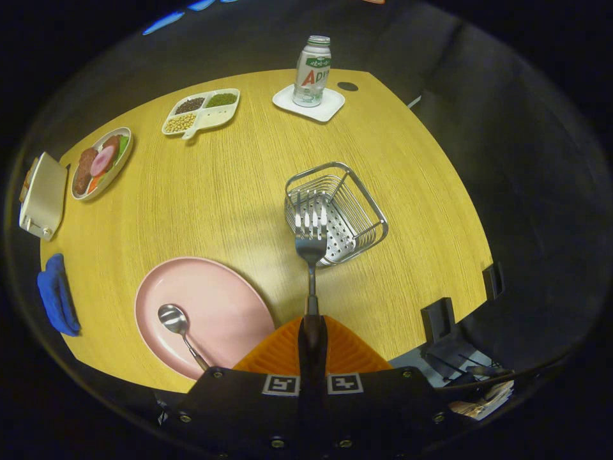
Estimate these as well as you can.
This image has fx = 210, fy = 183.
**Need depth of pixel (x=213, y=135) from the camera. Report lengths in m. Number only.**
0.340

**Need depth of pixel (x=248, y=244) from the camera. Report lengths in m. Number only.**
0.284

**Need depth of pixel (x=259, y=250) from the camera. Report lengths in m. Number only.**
0.283

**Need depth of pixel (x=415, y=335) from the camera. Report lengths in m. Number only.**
0.266

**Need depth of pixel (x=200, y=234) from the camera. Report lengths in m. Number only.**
0.281

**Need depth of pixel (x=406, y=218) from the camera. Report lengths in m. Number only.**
0.326

